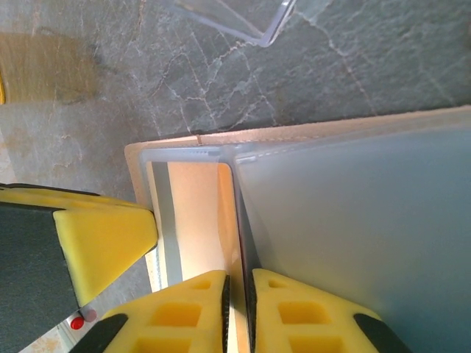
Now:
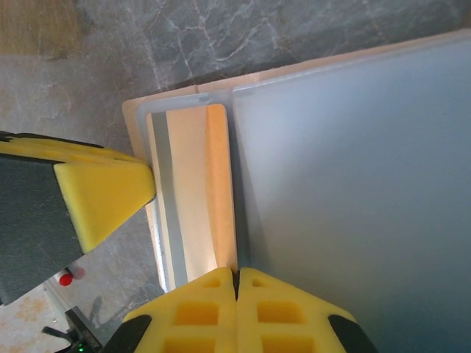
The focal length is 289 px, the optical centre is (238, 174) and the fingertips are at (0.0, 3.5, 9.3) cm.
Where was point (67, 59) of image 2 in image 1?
[79, 115]
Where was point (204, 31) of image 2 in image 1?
[204, 102]
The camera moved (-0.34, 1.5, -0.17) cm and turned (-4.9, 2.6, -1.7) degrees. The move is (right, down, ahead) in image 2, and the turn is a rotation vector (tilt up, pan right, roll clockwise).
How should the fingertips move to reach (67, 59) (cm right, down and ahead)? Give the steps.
Match in image 1: (79, 115)
Lens distortion: small
Corrected for the turn = (79, 115) rotated by (4.9, -2.6, 1.7) degrees = (60, 82)
Parallax in y = 82 - 59 = 23 px
Pixels from centre = 82 - 174 = -92 px
Depth = (focal length * move down - pixels from centre * move ahead) / parallax = (289 * 1.5 - (-92) * (-0.17)) / 23 = (433.5 - 15.64) / 23 = 417.86 / 23 = 18.2 cm
Right of the camera = (x - centre x) * depth / focal length = (67 - 238) * 18.2 / 289 = -10.8 cm
Down from the camera = (y - centre y) * depth / focal length = (59 - 174) * 18.2 / 289 = -7.2 cm
From the fingertips = (right, down, depth) - fingertips = (-10.8, -7.2, 18.2) - (0.0, 3.5, 9.3) = (-10.8, -10.7, 8.9) cm
Between the fingers? no
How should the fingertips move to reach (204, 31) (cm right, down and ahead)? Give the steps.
Match in image 1: (204, 102)
Lens distortion: small
Corrected for the turn = (204, 102) rotated by (4.9, -2.6, 1.7) degrees = (192, 73)
Parallax in y = 73 - 31 = 42 px
Pixels from centre = 73 - 174 = -101 px
Depth = (focal length * move down - pixels from centre * move ahead) / parallax = (289 * 1.5 - (-101) * (-0.17)) / 42 = (433.5 - 17.17) / 42 = 416.33 / 42 = 9.9 cm
Right of the camera = (x - centre x) * depth / focal length = (204 - 238) * 9.9 / 289 = -1.2 cm
Down from the camera = (y - centre y) * depth / focal length = (31 - 174) * 9.9 / 289 = -4.9 cm
From the fingertips = (right, down, depth) - fingertips = (-1.2, -4.9, 9.9) - (0.0, 3.5, 9.3) = (-1.2, -8.4, 0.6) cm
Between the fingers? no
